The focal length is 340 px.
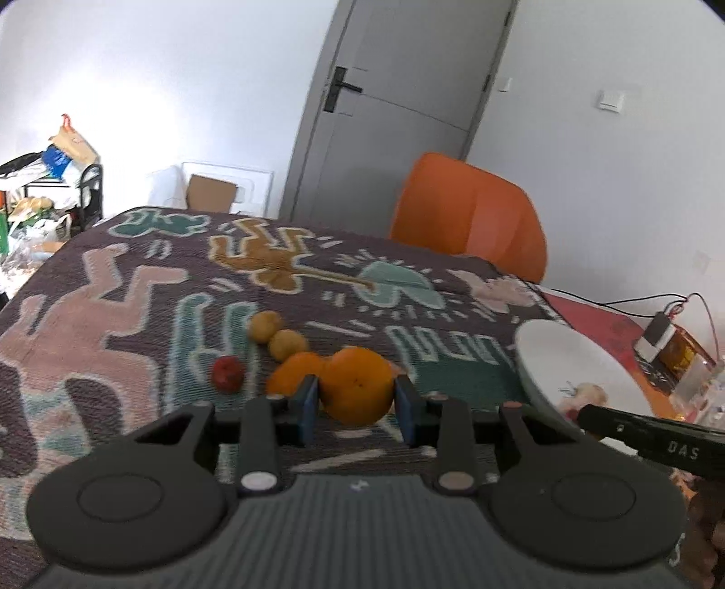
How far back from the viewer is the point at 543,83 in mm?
1094

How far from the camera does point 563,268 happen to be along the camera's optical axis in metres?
1.041

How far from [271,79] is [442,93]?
859mm

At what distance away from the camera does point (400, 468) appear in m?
0.199

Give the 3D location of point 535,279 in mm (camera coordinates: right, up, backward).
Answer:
(488, 64, -836)

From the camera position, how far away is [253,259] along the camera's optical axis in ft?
1.188

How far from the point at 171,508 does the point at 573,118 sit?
146.9cm

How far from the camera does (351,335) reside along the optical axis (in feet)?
0.991

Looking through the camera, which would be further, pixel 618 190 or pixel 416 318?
pixel 618 190

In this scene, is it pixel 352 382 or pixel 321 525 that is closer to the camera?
pixel 321 525

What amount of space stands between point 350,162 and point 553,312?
1370 millimetres

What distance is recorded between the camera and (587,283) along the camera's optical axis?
930 millimetres

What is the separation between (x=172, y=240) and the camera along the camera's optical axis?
347 mm

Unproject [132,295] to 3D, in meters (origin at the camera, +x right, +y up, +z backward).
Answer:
(-0.204, 0.006, -0.255)

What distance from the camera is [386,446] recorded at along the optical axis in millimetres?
213

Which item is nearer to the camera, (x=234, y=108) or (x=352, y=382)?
(x=352, y=382)

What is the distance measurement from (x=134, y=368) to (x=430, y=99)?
175.9 cm

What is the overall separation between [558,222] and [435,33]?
1132mm

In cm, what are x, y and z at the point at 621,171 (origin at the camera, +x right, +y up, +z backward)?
(85.5, 42.8, -78.5)

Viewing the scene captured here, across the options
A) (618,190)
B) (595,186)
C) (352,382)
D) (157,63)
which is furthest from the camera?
(157,63)

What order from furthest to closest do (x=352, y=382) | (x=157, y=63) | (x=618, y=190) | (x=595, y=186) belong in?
(x=157, y=63) > (x=595, y=186) > (x=618, y=190) > (x=352, y=382)

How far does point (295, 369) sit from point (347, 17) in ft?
5.512

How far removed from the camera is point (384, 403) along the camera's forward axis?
0.131 meters
